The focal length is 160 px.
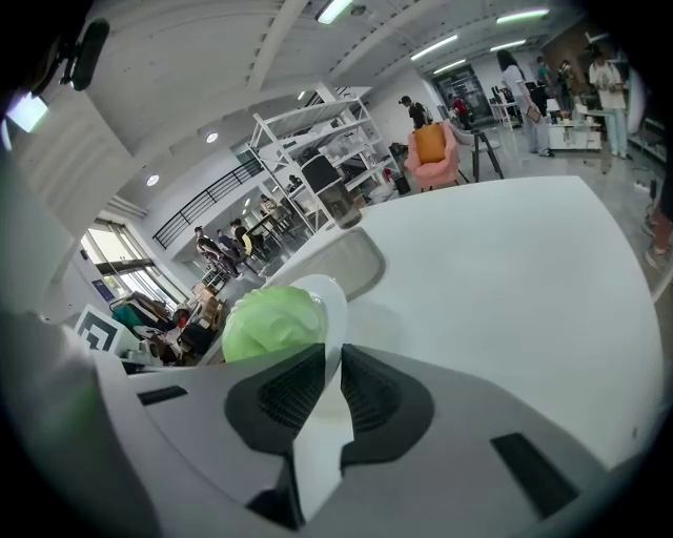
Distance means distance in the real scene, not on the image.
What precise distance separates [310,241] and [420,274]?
1.590ft

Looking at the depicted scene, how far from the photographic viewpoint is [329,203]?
440 millimetres

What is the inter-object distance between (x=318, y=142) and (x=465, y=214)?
7.780 ft

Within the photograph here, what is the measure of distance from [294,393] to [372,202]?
256.6 centimetres

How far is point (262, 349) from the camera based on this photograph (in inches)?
4.27

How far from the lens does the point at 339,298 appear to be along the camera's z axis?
13.9 cm

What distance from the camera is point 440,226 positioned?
0.247 metres

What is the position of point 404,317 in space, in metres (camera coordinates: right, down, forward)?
(0.079, 0.059, 0.171)

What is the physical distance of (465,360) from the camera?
102 mm

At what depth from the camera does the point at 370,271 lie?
25.6 centimetres

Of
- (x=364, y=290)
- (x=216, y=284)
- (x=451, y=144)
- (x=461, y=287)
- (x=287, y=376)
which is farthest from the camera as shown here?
(x=216, y=284)

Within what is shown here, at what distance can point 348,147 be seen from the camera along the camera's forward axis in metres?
1.946

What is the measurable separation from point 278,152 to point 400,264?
2017 mm

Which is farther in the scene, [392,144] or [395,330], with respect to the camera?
[392,144]

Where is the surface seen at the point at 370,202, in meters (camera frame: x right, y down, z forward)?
(0.550, -1.012, 2.366)

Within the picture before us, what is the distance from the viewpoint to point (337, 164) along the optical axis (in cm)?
185.6

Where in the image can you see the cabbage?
[271,321]

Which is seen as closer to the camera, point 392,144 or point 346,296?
point 346,296
